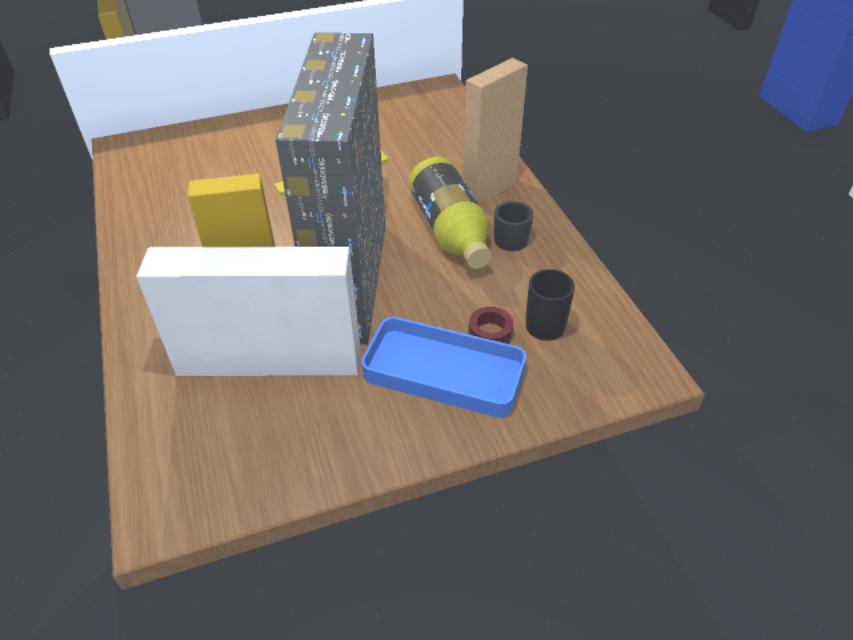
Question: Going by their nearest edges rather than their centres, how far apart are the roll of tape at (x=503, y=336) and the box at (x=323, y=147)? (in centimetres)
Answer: 11.1

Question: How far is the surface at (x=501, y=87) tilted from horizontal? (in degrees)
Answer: 89

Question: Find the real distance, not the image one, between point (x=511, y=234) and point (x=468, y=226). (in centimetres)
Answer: 6.3

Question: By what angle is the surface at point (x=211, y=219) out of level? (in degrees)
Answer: 90

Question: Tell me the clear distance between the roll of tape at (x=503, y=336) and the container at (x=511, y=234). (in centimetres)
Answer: 11.8

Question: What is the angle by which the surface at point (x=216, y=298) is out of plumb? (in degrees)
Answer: 0

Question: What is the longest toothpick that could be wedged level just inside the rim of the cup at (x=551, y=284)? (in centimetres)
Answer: 4.3

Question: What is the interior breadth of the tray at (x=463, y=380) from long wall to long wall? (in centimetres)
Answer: 7.5

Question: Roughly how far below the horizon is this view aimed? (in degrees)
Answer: 46

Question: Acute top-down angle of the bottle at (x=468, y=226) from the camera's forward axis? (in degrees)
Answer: 18

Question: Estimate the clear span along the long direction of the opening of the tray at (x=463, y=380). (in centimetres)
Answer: 15.7

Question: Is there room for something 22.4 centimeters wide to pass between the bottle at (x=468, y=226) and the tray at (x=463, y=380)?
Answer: no

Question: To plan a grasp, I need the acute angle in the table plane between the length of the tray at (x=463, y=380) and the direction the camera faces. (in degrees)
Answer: 70

